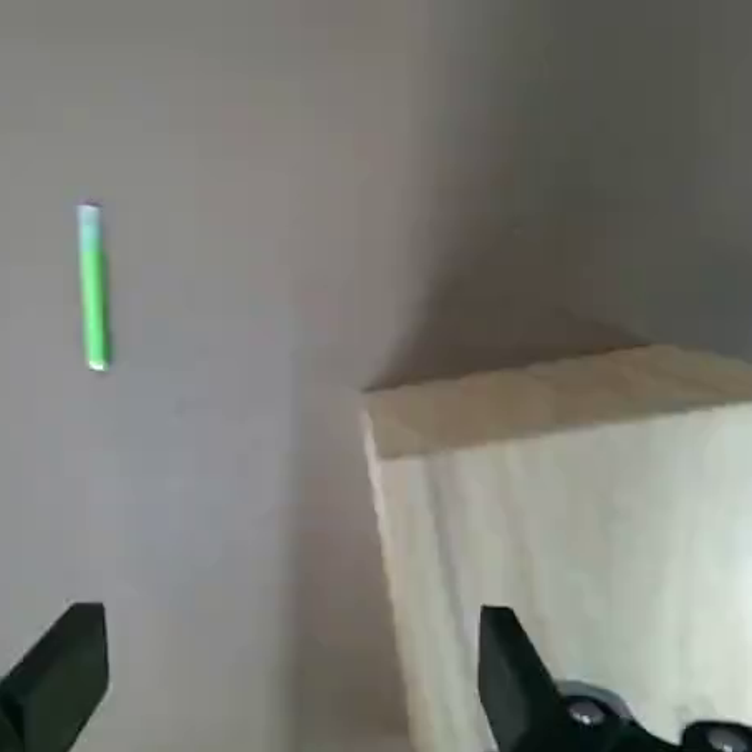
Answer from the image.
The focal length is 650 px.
Are my finger tips less than 200 mm off from the stick?
=> No.
